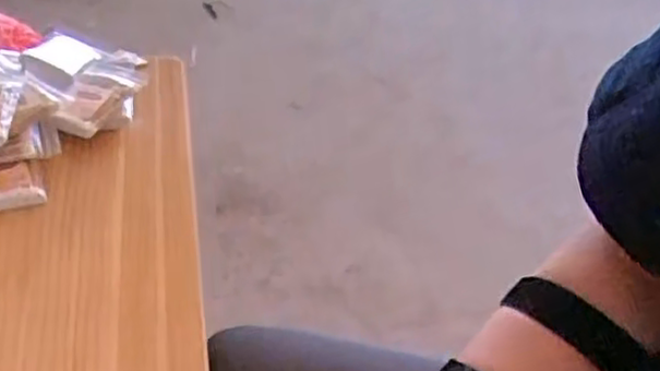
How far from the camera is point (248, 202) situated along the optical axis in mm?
1569

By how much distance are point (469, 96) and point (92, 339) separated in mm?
1711

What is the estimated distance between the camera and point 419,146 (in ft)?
6.400

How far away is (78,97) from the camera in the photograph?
2.216 feet

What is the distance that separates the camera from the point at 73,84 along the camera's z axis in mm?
692

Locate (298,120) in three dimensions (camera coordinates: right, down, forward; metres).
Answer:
(-0.078, -0.157, 1.811)

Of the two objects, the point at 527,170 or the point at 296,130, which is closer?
the point at 296,130

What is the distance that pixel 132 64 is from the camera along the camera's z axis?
0.754 m

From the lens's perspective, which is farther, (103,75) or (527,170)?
(527,170)

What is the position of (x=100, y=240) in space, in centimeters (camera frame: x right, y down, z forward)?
(-19.5, 4.8, 62.2)

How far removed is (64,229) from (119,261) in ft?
0.177

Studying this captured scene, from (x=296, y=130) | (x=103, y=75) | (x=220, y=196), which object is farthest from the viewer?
(x=296, y=130)

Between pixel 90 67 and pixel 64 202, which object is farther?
pixel 90 67

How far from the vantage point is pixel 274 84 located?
1.817 m

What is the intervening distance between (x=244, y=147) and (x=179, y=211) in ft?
3.256

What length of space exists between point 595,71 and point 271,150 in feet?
3.714

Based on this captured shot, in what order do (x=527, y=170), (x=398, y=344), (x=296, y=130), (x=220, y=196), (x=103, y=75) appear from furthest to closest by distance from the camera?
(x=527, y=170)
(x=296, y=130)
(x=220, y=196)
(x=398, y=344)
(x=103, y=75)

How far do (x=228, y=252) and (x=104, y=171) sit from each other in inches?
27.85

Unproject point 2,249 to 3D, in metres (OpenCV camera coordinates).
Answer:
(-0.261, 0.052, 0.572)

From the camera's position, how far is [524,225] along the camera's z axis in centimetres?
190.0

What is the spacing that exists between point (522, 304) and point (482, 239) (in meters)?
1.481

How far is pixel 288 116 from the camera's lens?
1.800 metres

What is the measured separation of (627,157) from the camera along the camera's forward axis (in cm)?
37.8
